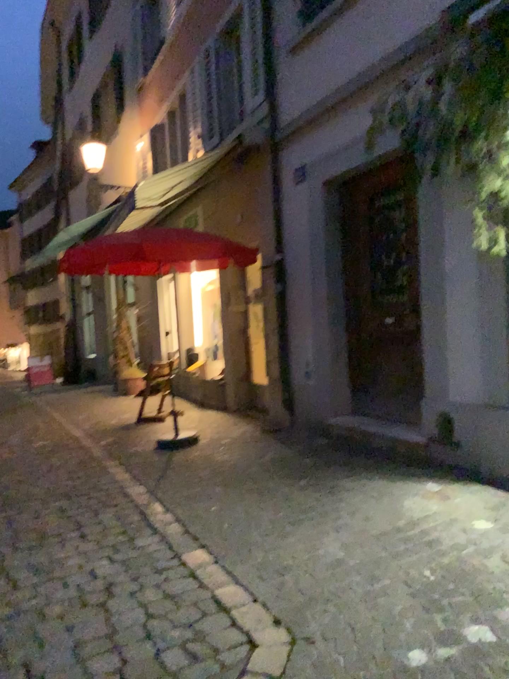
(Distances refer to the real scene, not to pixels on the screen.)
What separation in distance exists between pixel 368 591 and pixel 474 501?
3.75ft

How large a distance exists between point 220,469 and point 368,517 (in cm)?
152

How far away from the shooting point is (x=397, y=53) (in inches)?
168

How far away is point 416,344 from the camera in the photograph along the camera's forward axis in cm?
459

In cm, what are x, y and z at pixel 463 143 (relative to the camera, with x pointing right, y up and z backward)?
(130, 117, -347)

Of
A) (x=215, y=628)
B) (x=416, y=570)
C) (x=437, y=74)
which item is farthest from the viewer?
(x=437, y=74)

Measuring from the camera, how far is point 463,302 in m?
3.80

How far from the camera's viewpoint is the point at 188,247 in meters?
4.86

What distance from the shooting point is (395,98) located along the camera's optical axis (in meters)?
4.02

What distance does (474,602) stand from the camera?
2301mm

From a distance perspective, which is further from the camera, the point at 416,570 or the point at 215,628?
the point at 416,570

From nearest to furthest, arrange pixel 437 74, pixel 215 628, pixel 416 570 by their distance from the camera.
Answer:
1. pixel 215 628
2. pixel 416 570
3. pixel 437 74

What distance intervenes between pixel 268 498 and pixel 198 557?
817 millimetres

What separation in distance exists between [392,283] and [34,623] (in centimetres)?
358

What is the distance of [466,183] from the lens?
146 inches

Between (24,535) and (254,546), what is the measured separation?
56.9 inches

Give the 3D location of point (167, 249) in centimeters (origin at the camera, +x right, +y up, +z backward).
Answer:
(-74, 71, -486)

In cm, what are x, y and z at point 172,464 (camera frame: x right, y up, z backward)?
(-68, -110, -470)

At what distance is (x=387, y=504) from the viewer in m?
3.38

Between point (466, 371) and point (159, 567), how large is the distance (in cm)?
235

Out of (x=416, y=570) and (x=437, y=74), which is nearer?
(x=416, y=570)

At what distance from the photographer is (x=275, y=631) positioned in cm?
224
